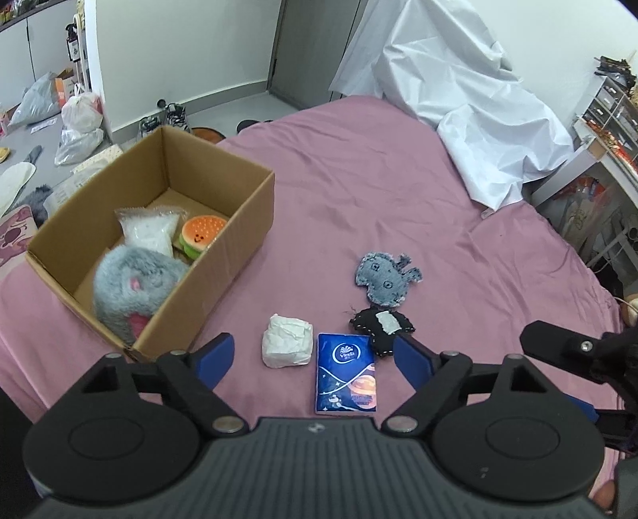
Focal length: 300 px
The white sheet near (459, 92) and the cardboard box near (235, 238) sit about 71.1 cm from each other.
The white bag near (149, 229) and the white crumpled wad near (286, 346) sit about 17.5 cm from each other.
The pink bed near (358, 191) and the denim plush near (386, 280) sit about 15.2 cm from each other.
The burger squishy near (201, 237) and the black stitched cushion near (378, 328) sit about 18.7 cm from each other.
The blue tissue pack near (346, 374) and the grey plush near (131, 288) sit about 18.5 cm from each other.
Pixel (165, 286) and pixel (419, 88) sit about 67.4 cm from each other.
